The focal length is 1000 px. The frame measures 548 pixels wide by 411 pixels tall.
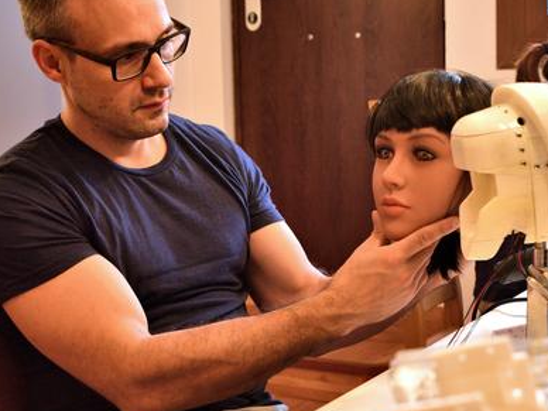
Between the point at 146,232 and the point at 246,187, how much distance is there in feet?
0.94

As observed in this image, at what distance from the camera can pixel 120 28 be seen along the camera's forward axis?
5.07 ft

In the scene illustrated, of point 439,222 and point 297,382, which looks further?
point 297,382

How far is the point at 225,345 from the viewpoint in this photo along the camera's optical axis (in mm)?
1308

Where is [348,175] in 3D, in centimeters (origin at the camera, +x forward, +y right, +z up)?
(443, 33, 13)

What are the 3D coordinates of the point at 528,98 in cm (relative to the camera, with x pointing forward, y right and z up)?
(105, 27, 11)

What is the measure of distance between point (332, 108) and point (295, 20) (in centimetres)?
42

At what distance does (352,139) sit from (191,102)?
2.49 feet

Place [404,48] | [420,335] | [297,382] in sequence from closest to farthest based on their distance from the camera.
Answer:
[420,335], [297,382], [404,48]

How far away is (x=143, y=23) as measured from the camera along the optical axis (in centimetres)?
155

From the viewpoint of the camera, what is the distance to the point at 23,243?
1338mm

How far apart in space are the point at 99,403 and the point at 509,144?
69 centimetres

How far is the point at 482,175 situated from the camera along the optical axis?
114cm

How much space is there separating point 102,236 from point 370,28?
3023 millimetres

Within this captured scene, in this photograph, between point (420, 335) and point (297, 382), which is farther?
point (297, 382)

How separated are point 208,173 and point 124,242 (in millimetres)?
264

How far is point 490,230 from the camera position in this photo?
1.15 m

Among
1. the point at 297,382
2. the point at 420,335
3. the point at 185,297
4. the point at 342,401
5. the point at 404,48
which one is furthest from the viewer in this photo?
the point at 404,48

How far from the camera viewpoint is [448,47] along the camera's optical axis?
4111 mm

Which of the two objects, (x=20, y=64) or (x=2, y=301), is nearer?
(x=2, y=301)

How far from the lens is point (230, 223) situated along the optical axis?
1.66m

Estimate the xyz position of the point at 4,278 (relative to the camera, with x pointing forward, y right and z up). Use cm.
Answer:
(133, -36, -10)

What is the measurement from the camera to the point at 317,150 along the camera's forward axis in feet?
14.7
